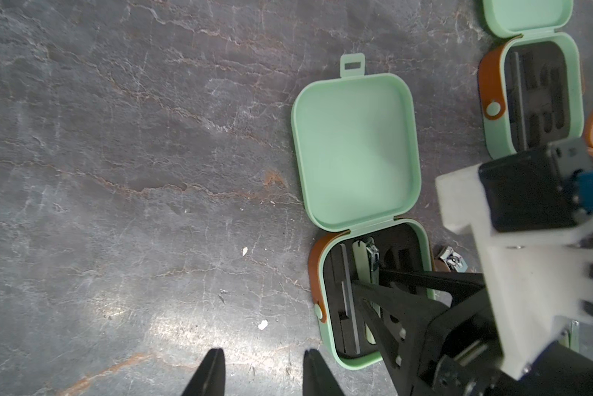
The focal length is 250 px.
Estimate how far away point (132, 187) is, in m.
0.179
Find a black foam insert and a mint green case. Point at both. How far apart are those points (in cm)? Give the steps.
Black foam insert: pixel (534, 65), depth ≈ 24.9 cm
Mint green case: pixel (353, 114), depth ≈ 21.4 cm
Offset in the image plane ≈ 20.1 cm
Depth offset = 24.9 - 21.4 = 3.5 cm
Straight-line distance = √(offset in the image plane² + depth offset²) = √(20.1² + 3.5²) = 20.4 cm
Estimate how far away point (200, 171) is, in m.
0.190
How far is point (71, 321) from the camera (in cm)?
17.5
